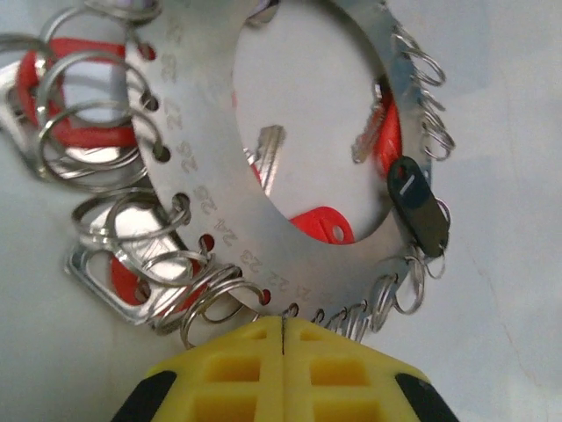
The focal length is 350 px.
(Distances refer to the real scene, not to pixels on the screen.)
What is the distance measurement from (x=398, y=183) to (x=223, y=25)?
0.087 meters

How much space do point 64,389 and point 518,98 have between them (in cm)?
34.5

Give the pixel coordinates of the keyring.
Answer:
[219,167]

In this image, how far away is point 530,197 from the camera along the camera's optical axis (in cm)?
28.1

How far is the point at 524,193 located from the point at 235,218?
27.7cm

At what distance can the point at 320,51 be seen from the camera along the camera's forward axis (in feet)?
0.418

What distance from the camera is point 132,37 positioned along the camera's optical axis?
7.4 centimetres

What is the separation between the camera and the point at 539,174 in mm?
303

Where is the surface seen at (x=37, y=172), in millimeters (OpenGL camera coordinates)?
(-48, 8, -68)

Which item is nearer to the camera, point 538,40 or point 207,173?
point 207,173

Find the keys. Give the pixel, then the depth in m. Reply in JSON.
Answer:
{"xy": [320, 225], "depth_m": 0.114}

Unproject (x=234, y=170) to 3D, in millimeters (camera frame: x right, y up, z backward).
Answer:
(-12, 10, -88)

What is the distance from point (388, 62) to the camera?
5.73 inches

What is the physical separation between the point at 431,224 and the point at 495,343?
0.397 feet

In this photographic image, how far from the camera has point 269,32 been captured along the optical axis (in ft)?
0.367

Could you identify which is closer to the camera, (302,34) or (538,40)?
(302,34)

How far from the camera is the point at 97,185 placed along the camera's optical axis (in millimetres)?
72

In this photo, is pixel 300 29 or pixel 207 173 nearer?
pixel 207 173

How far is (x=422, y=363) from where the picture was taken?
0.156 meters
